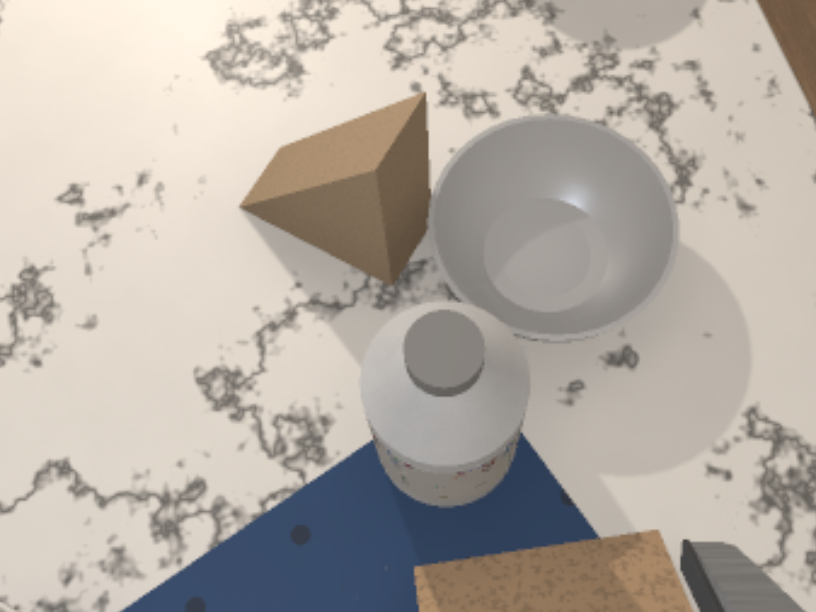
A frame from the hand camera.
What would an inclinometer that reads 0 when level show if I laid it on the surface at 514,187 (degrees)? 42
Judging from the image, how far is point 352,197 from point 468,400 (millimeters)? 117
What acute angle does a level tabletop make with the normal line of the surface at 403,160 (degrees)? 0
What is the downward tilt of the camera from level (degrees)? 70
